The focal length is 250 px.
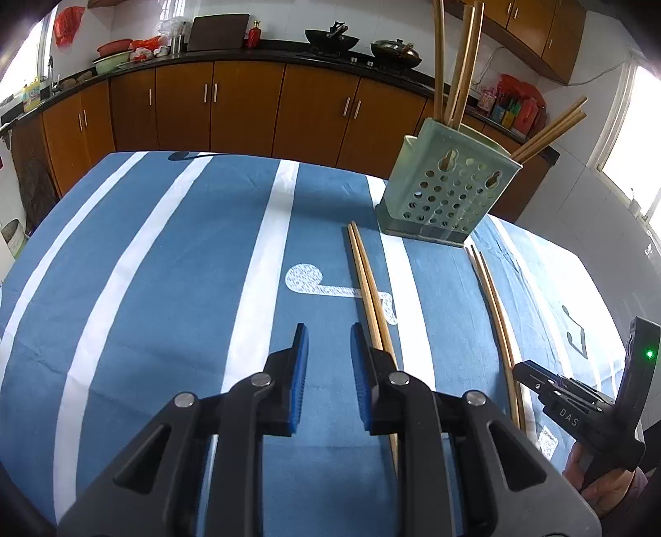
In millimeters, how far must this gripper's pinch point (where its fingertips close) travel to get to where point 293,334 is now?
64

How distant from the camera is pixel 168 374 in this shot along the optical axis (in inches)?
5.50

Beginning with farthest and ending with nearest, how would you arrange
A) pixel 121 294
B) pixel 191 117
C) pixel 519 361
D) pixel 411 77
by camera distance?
pixel 411 77
pixel 191 117
pixel 519 361
pixel 121 294

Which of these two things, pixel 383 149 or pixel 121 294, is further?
pixel 383 149

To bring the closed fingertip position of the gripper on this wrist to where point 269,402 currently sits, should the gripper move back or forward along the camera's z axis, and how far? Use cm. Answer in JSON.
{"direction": "back", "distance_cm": 6.0}

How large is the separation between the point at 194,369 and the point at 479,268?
0.339 m

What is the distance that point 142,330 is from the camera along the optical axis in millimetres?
153

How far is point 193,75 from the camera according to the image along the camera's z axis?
35.74 inches

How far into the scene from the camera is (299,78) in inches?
39.85

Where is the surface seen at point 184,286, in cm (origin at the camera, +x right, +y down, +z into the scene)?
(-12.1, 1.4, 18.8)

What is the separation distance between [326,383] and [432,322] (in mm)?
119

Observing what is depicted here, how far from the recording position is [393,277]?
251mm

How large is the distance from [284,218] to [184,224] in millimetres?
111

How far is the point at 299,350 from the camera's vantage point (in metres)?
0.099

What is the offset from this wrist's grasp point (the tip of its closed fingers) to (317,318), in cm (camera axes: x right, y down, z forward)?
(-0.9, 0.4, 7.1)

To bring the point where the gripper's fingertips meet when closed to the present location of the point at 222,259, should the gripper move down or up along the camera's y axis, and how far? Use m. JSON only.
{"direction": "up", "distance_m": 0.044}

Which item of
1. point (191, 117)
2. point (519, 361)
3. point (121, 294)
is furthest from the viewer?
point (191, 117)

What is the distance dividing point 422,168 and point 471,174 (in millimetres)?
60

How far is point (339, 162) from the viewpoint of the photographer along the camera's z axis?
1.412m

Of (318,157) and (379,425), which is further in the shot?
(318,157)

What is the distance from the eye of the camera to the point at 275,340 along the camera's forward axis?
0.180 m

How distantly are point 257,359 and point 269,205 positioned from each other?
0.596ft

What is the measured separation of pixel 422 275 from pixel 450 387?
12.4cm

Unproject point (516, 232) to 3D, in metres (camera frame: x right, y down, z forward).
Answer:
(0.397, -0.079, 0.429)

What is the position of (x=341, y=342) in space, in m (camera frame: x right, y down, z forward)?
(0.009, 0.056, 0.192)

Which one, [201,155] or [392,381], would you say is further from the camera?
[201,155]

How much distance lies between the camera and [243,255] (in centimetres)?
22.6
